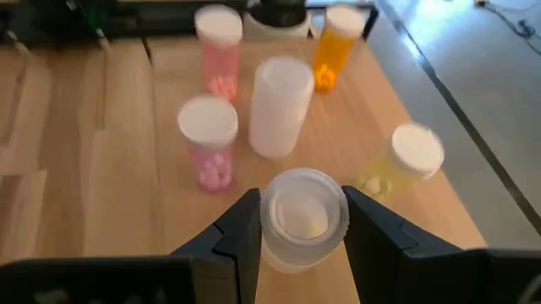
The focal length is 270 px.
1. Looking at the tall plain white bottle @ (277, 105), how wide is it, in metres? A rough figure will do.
0.03 meters.
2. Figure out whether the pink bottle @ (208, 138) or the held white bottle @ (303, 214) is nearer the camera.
The held white bottle.
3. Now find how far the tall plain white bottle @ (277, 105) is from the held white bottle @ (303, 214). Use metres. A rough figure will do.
0.07 meters.
